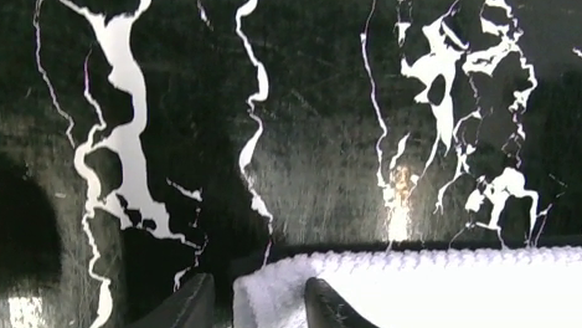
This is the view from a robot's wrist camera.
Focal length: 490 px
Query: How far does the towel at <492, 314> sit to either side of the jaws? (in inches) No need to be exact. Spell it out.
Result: Three inches right
